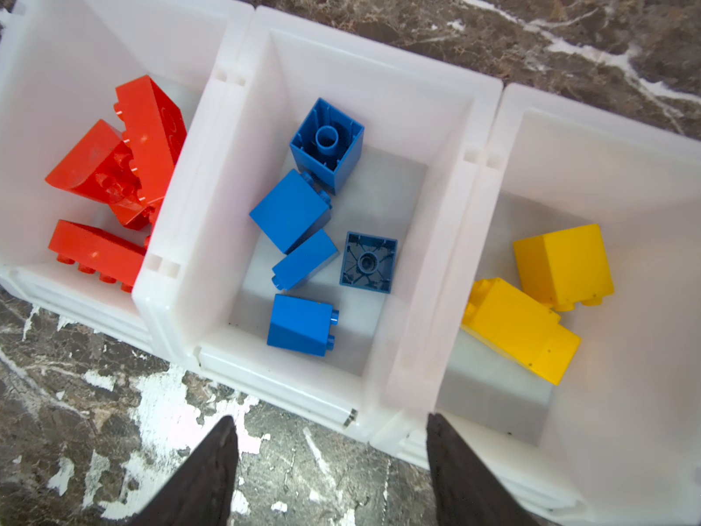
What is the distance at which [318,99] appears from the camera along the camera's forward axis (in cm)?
16.8

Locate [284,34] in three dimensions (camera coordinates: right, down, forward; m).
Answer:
(-0.031, -0.100, 0.137)

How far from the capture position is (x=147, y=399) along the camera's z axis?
0.20 m

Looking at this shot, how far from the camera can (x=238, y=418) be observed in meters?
0.20

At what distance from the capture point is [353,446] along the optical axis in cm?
20.1

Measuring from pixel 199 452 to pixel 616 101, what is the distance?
30.8cm

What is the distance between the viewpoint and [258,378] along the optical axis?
16.1 centimetres

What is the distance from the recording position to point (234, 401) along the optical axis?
0.20m

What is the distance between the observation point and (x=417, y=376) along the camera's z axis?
127 millimetres

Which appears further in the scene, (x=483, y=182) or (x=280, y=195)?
(x=280, y=195)

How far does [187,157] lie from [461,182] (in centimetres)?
12.4

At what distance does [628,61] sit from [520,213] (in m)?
0.13

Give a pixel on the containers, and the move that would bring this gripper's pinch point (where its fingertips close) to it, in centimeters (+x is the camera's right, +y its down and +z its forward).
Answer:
[366,77], offset (1.5, -13.5, 5.2)

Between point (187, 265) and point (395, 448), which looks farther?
point (395, 448)

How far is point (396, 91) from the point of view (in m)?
0.15

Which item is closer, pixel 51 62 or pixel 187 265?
pixel 187 265

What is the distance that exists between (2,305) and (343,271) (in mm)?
259

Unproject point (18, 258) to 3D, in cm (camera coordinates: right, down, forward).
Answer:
(-19.9, -0.3, 16.3)
